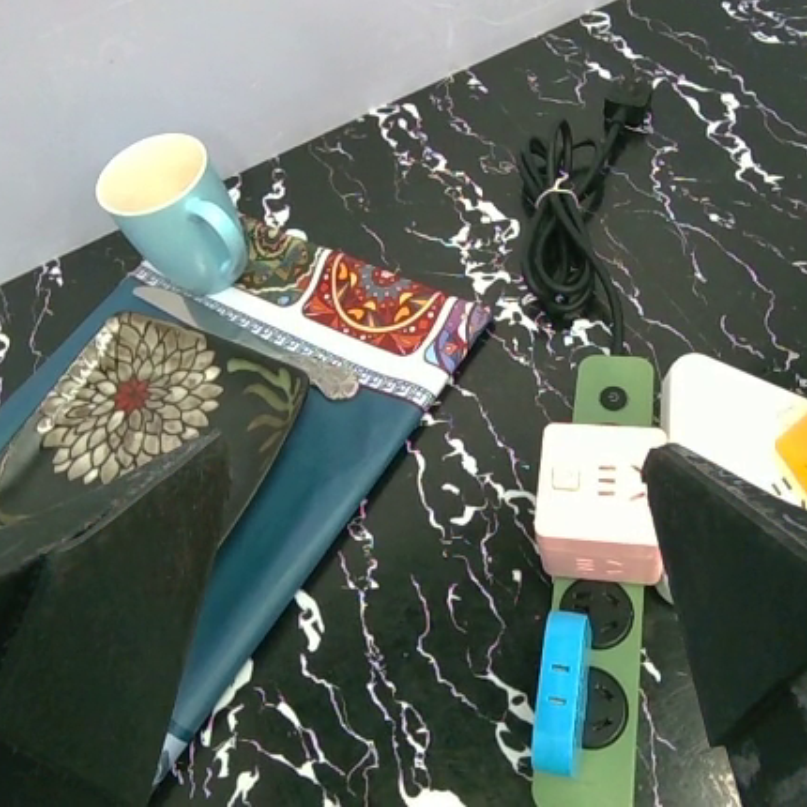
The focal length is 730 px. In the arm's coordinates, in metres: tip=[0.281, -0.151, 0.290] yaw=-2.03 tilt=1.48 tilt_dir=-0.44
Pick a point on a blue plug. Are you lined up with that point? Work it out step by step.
Blue plug: at (558, 695)
Spot straight below the gripper: (545, 709)
Error right in the image ~ 0.012 m
Error up in the image ~ -0.010 m
Image right, in the arm's axes = (cos(yaw), sin(yaw)) = (cos(-2.03), sin(-2.03)) = (-0.443, -0.896)
Image up, in the arm's axes = (-sin(yaw), cos(yaw)) = (0.896, -0.443)
Move = error right * image right + error up * image up = 0.012 * (-0.443, -0.896) + (-0.010) * (0.896, -0.443) = (-0.014, -0.006) m
Goal = tip + move = (0.281, -0.151) + (-0.014, -0.006) = (0.267, -0.157) m
Length of the move = sqrt((-0.014)**2 + (-0.006)**2) = 0.015 m
Lined up (within 0.02 m)? 0.015 < 0.02, so yes
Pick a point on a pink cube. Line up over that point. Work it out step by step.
Pink cube: at (601, 503)
Spot straight below the gripper: (545, 709)
Error right in the image ~ 0.037 m
Error up in the image ~ 0.071 m
Image right, in the arm's axes = (cos(yaw), sin(yaw)) = (cos(-2.03), sin(-2.03)) = (-0.443, -0.896)
Image up, in the arm's axes = (-sin(yaw), cos(yaw)) = (0.896, -0.443)
Move = error right * image right + error up * image up = 0.037 * (-0.443, -0.896) + 0.071 * (0.896, -0.443) = (0.047, -0.065) m
Goal = tip + move = (0.281, -0.151) + (0.047, -0.065) = (0.328, -0.216) m
Length of the move = sqrt(0.047**2 + (-0.065)**2) = 0.080 m
Lined up before moving (within 0.02 m)? 0.080 >= 0.02, so no
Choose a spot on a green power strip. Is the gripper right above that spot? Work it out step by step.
Green power strip: at (614, 400)
Spot straight below the gripper: (545, 709)
Error right in the image ~ 0.053 m
Error up in the image ~ 0.160 m
Image right, in the arm's axes = (cos(yaw), sin(yaw)) = (cos(-2.03), sin(-2.03)) = (-0.443, -0.896)
Image up, in the arm's axes = (-sin(yaw), cos(yaw)) = (0.896, -0.443)
Move = error right * image right + error up * image up = 0.053 * (-0.443, -0.896) + 0.160 * (0.896, -0.443) = (0.120, -0.118) m
Goal = tip + move = (0.281, -0.151) + (0.120, -0.118) = (0.401, -0.269) m
Length of the move = sqrt(0.120**2 + (-0.118)**2) = 0.168 m
Lined up (within 0.02 m)? 0.168 >= 0.02, so no
